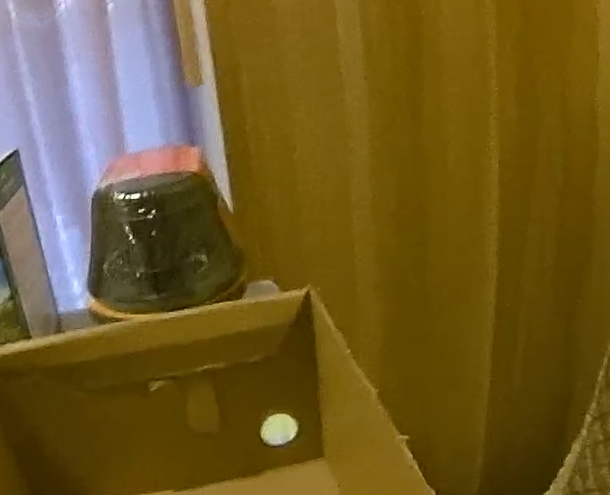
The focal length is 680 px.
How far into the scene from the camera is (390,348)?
2.651 feet

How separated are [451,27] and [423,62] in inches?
1.96

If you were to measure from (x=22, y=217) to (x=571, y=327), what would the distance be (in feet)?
2.165

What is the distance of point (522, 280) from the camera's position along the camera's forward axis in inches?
31.64

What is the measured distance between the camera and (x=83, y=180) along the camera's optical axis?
1.405 metres

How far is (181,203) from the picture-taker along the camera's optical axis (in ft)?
1.652

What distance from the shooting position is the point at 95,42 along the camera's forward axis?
1.325 metres

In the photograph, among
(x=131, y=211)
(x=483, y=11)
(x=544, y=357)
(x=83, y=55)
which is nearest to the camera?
(x=131, y=211)

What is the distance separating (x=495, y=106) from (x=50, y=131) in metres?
0.985

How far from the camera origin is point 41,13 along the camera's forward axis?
1.298m

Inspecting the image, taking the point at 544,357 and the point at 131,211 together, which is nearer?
the point at 131,211

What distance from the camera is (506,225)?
30.48 inches

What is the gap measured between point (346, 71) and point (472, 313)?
32.3cm

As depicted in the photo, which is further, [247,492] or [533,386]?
[533,386]

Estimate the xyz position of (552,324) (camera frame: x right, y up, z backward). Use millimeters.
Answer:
(316, -87, -832)

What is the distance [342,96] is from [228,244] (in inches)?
9.58

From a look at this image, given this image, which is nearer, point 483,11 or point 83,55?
point 483,11

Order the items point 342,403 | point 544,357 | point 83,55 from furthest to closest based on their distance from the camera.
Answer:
point 83,55 > point 544,357 > point 342,403

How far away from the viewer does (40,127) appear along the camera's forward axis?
4.488 feet

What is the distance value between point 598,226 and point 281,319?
0.540 m

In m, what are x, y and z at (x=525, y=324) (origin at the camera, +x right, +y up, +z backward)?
(0.276, -0.086, -0.825)

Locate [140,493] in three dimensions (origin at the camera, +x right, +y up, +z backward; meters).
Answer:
(-0.109, -0.164, -0.431)

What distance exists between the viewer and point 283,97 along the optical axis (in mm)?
687
